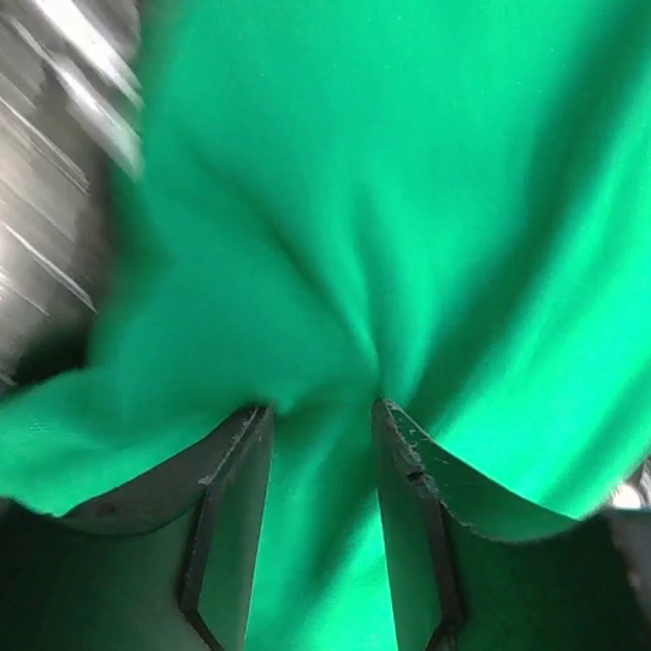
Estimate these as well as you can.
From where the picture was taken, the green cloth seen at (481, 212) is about 5.9 in away.
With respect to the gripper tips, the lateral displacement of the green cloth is 1.7 in right.
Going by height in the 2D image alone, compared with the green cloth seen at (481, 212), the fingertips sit lower.
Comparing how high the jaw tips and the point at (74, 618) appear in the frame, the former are higher.
